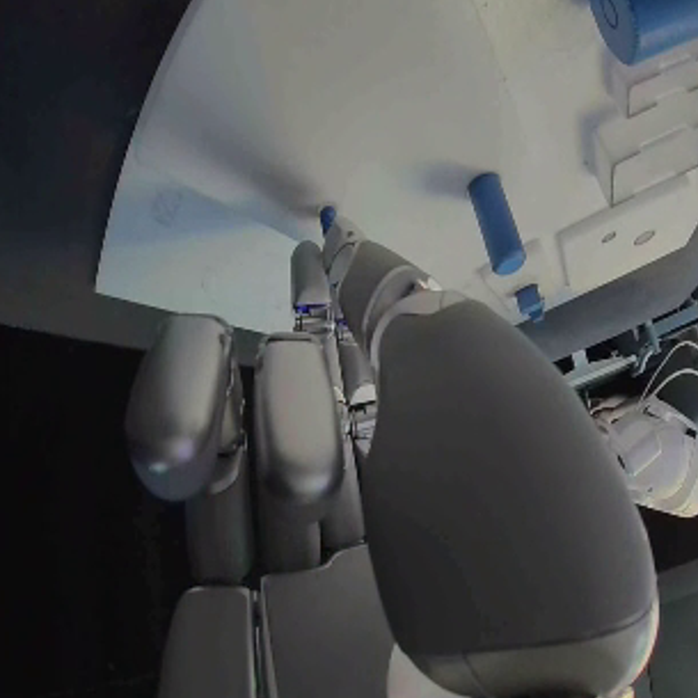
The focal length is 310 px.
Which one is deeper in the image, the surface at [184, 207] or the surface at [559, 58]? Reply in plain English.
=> The surface at [184, 207] is deeper.
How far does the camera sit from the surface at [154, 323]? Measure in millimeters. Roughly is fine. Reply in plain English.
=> It's about 215 millimeters away.
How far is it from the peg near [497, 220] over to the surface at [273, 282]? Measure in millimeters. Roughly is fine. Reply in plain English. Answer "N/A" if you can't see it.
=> It's about 142 millimeters.
